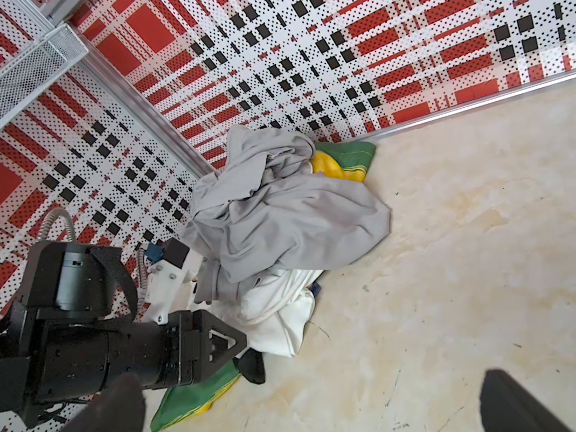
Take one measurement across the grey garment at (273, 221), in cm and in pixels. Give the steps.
Actual size ≈ 18.1 cm
Edges: (225, 278), (315, 174)
Size in pixels = √((315 − 225)² + (278 − 174)²) = 138 px
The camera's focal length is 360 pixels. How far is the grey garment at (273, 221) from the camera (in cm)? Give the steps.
Depth = focal length × actual size / size in pixels = 360 × 18.1 / 138 = 47.2 cm
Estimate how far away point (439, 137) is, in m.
0.56
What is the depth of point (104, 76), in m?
0.74
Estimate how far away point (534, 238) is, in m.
0.39
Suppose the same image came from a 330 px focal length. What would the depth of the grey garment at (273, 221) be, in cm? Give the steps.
Depth = focal length × actual size / size in pixels = 330 × 18.1 / 138 = 43.3 cm
